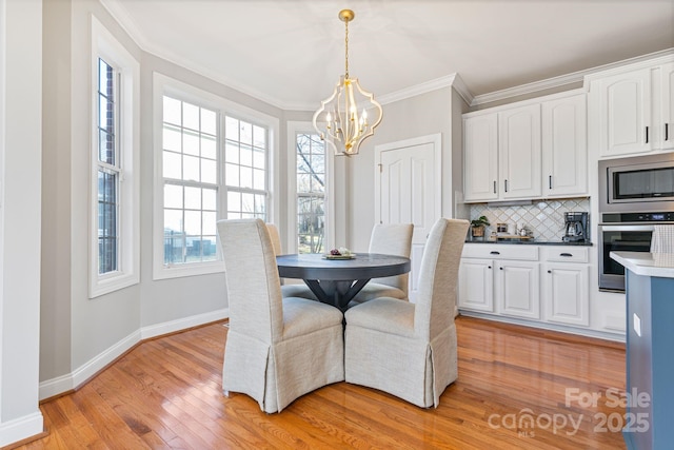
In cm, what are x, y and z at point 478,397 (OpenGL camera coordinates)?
(84, -103, -203)

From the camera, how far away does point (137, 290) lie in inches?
119

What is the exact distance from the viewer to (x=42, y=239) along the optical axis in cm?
200

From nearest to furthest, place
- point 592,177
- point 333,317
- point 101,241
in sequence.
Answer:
point 333,317, point 101,241, point 592,177

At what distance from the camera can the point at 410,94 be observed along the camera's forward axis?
4.12 m

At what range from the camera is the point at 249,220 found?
1849 mm

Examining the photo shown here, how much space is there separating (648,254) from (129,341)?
349 cm

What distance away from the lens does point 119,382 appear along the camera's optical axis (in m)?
2.26

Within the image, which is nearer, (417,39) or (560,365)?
(560,365)

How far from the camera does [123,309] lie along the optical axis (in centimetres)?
280

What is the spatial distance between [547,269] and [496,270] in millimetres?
464

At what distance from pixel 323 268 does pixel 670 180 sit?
10.1 ft

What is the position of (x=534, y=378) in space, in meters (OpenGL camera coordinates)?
(1.32, -1.03, -2.29)

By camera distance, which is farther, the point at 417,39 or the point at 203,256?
the point at 203,256

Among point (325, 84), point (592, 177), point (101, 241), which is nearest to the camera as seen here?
point (101, 241)

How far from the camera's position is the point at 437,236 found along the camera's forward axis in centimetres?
188

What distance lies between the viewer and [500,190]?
3844 mm

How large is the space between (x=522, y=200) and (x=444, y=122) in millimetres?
1246

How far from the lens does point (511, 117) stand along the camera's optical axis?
12.4ft

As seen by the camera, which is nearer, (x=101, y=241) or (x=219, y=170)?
(x=101, y=241)

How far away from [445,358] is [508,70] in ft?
10.2

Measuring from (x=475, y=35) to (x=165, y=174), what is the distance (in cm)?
313

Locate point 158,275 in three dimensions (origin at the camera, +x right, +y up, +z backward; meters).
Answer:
(-1.68, -0.48, -3.21)
